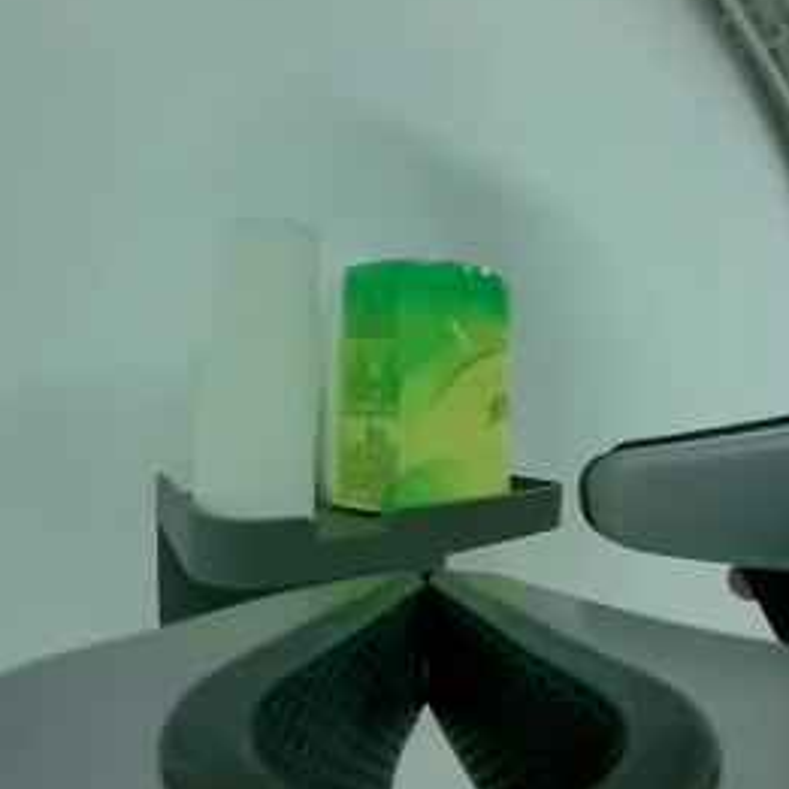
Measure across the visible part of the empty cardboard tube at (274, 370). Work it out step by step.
Real span ≈ 3.8 cm
Endpoints: (202, 363), (322, 376)
Span in pixels = √((322 − 202)² + (376 − 363)²) = 121 px
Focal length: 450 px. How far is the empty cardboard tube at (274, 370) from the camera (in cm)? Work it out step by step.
Depth = focal length × real span ÷ span in pixels = 450 × 3.8 ÷ 121 = 14.1 cm
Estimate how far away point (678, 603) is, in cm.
46.8
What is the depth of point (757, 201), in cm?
91.0
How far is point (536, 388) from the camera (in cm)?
33.6
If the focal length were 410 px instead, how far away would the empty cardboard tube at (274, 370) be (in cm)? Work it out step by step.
Depth = focal length × real span ÷ span in pixels = 410 × 3.8 ÷ 121 = 12.9 cm
